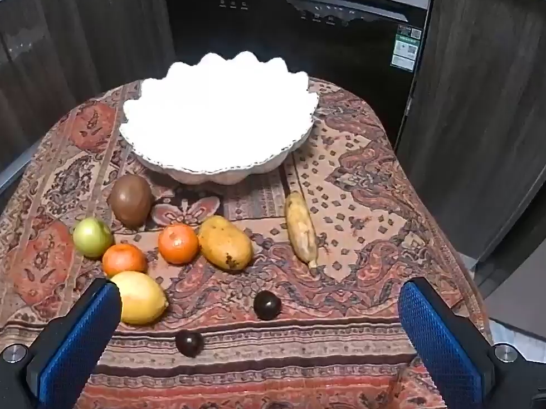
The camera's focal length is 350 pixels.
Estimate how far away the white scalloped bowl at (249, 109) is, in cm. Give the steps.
True size ≈ 27.4 cm
Edge pixels: (121, 125), (313, 113)
Size in pixels = √((313 - 121)² + (125 - 113)²) = 192 px
Depth = focal length · true size / size in pixels = 350 · 27.4 / 192 = 49.9 cm
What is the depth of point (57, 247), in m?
0.392
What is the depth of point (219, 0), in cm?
67.1
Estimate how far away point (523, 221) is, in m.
0.601
